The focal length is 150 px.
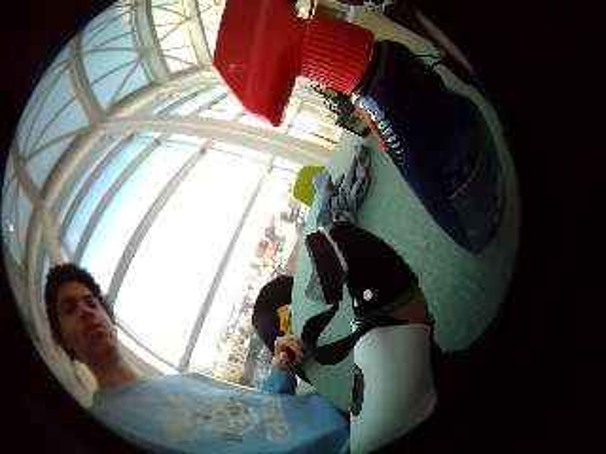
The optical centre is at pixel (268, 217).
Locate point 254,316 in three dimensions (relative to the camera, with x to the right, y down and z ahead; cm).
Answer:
(-8.3, 59.4, 76.1)

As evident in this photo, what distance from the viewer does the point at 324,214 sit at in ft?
1.403

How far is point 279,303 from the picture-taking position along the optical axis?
0.836 m

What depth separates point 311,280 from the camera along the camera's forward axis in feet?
1.186

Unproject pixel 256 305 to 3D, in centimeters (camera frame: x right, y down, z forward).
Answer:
(-7.6, 55.6, 82.9)

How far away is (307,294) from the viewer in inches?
14.02

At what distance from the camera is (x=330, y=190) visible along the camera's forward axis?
42.5 cm

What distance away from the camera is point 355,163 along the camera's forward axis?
0.356 metres

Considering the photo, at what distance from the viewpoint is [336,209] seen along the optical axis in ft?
1.307

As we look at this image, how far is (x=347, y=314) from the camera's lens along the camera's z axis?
0.206 m

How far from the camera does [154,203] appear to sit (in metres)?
1.445
